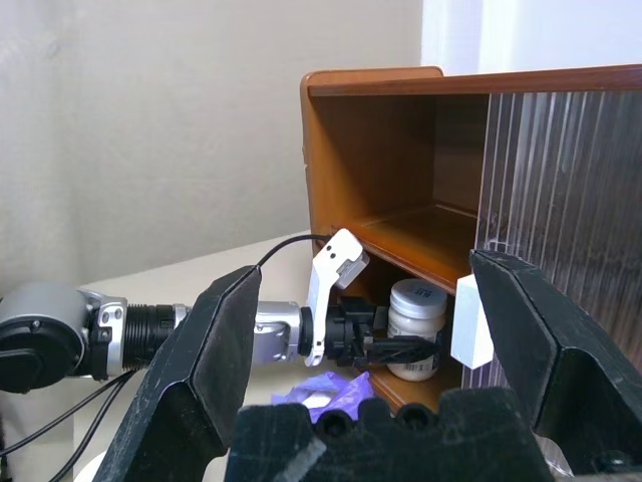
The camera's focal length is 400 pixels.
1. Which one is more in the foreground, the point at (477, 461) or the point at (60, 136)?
the point at (477, 461)
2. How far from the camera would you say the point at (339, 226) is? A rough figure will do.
approximately 42 centimetres
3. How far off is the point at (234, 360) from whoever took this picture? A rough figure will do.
approximately 9 centimetres
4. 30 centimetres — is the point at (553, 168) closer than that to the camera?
yes
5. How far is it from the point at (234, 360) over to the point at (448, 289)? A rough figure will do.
approximately 23 centimetres
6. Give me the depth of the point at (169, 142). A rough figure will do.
approximately 75 centimetres
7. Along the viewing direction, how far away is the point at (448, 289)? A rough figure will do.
approximately 29 centimetres
